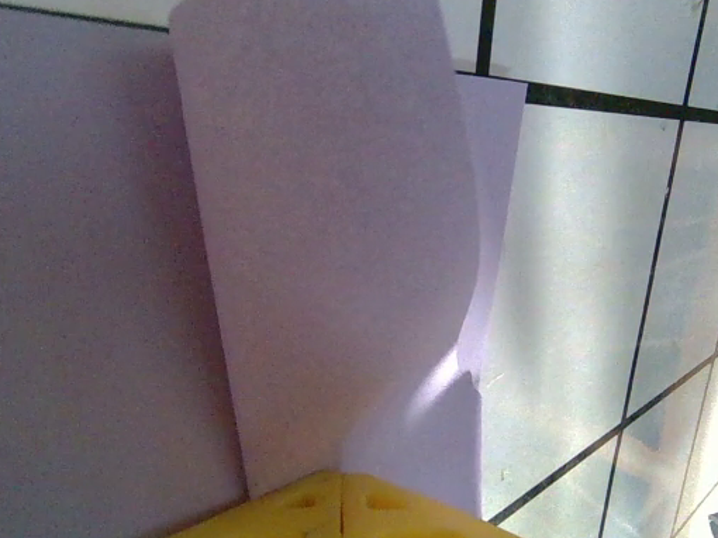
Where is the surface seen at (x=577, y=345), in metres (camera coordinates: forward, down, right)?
(0.150, 0.020, 0.058)

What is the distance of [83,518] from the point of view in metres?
0.06

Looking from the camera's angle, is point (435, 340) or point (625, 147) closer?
point (435, 340)

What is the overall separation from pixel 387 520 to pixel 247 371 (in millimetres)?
27

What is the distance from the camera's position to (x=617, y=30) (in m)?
0.13

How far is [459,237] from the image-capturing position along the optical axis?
0.334ft

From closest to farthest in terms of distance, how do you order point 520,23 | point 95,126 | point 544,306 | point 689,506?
point 95,126
point 520,23
point 544,306
point 689,506

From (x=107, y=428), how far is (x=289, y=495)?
0.096 ft

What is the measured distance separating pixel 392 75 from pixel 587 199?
0.242ft

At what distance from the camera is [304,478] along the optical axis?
8.5cm

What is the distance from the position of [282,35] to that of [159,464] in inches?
2.18

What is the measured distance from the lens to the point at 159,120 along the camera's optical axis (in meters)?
0.06

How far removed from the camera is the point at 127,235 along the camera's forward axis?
0.06 meters

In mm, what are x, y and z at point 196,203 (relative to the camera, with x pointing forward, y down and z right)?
(65, -8, -19)

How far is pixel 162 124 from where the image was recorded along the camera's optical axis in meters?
0.06

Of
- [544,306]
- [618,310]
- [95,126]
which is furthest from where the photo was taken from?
[618,310]

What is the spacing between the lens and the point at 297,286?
0.08 meters

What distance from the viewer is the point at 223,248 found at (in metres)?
0.07

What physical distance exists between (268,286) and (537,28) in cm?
7.2

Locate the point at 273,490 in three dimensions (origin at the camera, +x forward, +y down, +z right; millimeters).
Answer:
(81, 33, -13)

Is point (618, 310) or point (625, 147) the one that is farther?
point (618, 310)

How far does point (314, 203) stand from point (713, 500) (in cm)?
36.8

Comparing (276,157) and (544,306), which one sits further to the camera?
(544,306)
